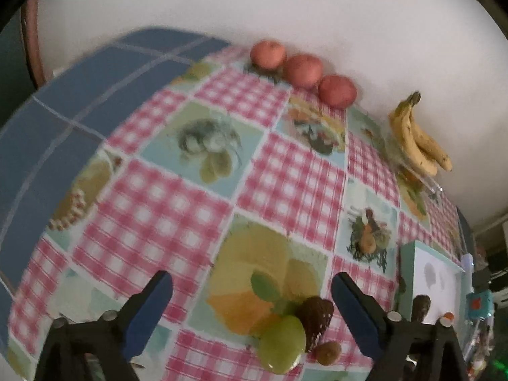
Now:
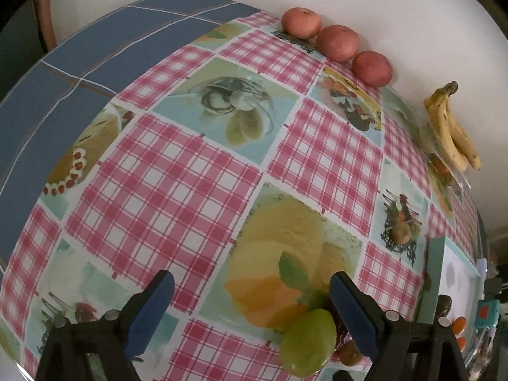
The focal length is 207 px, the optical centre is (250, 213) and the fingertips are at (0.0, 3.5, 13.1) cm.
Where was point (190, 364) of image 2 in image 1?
[184, 368]
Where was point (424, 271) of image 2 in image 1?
[397, 275]
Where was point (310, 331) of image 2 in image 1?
[283, 336]
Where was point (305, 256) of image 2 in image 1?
[274, 272]
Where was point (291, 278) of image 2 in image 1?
[264, 292]
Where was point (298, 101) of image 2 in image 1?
[263, 136]
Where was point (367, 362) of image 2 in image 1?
[347, 362]
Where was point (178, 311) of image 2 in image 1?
[170, 323]
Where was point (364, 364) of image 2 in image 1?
[343, 363]
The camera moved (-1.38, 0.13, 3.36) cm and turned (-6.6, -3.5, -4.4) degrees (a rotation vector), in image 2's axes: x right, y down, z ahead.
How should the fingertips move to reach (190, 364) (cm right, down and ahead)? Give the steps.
In image 1: (184, 368)
Lens distortion: too large to triangulate
Depth ~ 11.6 cm
Right of the camera ~ -4.3 cm
Down from the camera ~ 10.9 cm
Offset = (right, down, depth) - fingertips = (-4.3, 10.9, 11.6) - (0.0, 3.5, 13.1) = (-4.3, 7.4, -1.5) cm
Would closing now pinch that exact spot? no
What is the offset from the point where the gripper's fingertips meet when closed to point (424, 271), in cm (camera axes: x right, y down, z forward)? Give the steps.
In image 1: (397, 275)
Lens distortion: too large to triangulate
Depth ~ 20.2 cm
Right of the camera ~ 23.9 cm
Down from the camera ~ 8.1 cm
Offset = (right, down, depth) - fingertips = (23.9, 8.1, 20.2) - (0.0, 3.5, 13.1) = (23.9, 4.6, 7.1) cm
Would closing now pinch that exact spot? no
